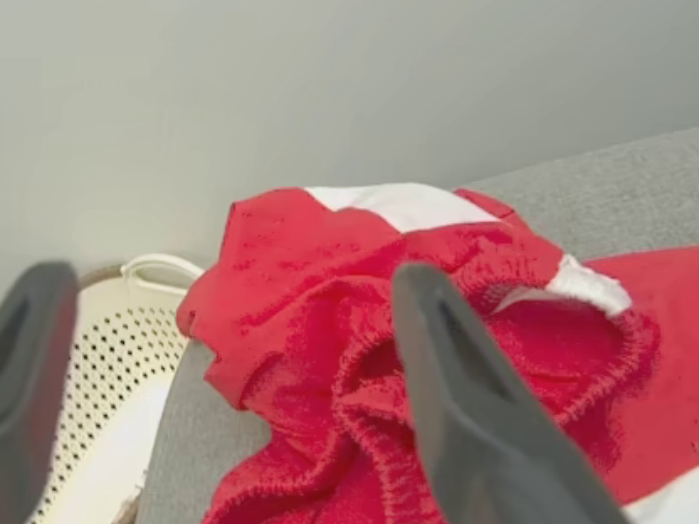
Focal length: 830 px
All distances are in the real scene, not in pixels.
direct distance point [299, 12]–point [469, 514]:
57.2 cm
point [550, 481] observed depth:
7.6 cm
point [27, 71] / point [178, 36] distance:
13.9 cm
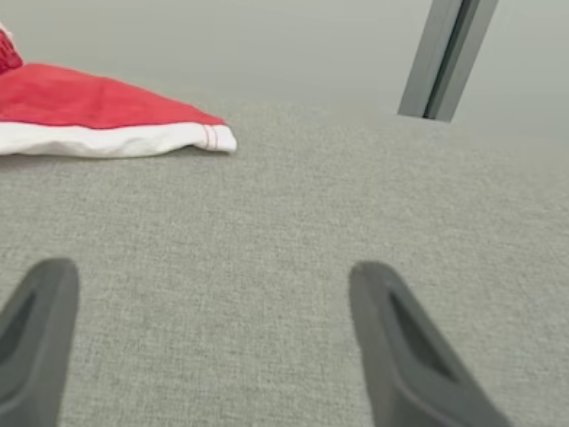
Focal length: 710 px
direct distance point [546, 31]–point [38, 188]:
61.3 cm
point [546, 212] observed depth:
38.9 cm
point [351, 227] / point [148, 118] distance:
12.3 cm
